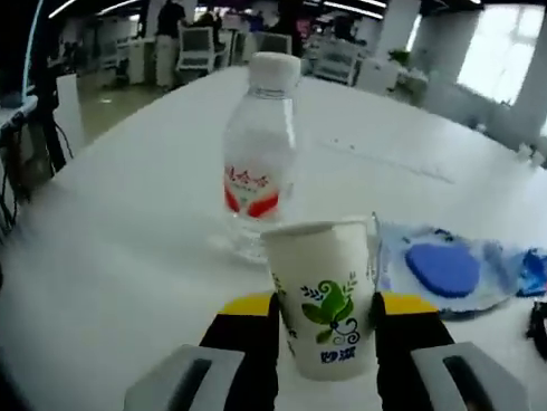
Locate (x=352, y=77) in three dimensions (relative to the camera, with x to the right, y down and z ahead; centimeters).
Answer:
(91.9, -158.7, 251.3)

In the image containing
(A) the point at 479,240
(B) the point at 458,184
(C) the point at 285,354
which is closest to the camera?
(C) the point at 285,354

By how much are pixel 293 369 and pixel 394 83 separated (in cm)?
321.8

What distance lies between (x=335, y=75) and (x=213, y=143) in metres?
2.749

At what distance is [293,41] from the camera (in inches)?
79.63

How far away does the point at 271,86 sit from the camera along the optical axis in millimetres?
131

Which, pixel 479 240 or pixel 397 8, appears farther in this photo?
pixel 397 8

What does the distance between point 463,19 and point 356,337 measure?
5269 mm

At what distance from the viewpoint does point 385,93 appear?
252.7cm

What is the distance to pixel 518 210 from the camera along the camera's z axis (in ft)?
1.079

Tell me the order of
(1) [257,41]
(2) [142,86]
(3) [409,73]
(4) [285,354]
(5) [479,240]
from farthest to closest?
(2) [142,86] → (3) [409,73] → (1) [257,41] → (5) [479,240] → (4) [285,354]

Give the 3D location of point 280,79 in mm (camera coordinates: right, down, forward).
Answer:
(2, -74, 128)

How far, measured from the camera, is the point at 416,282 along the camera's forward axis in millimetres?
206

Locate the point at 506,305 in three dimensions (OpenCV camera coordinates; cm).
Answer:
(28.4, 13.8, 17.0)

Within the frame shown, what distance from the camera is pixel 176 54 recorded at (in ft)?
7.964

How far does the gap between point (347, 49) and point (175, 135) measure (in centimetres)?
281.5

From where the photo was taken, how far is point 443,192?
34.7 centimetres

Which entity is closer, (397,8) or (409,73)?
(409,73)

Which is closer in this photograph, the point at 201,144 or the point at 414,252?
the point at 414,252

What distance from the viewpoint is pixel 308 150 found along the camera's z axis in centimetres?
39.8

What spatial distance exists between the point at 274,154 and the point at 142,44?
409.0 centimetres

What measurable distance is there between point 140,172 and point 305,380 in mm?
329

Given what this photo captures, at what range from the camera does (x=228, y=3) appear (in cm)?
234.5
